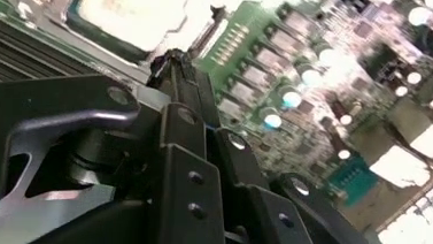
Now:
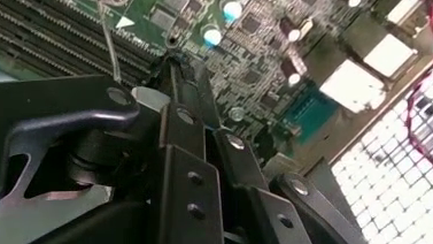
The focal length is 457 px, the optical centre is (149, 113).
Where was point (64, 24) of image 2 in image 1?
hidden
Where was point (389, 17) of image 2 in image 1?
[432, 104]
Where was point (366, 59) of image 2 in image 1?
[413, 144]
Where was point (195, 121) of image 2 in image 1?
on the gripper
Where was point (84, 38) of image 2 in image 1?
hidden
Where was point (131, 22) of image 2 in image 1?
hidden
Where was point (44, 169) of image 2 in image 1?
on the gripper
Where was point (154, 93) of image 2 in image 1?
on the gripper
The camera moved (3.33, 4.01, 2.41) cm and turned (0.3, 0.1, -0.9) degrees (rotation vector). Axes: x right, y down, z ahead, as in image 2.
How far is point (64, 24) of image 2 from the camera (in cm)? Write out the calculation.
In image 1: hidden, so can't triangulate
Depth by eye: about 21.0 cm
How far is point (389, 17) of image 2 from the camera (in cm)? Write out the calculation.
In image 1: (432, 104)
Lens distortion: too large to triangulate
Depth by eye: about 19.2 cm
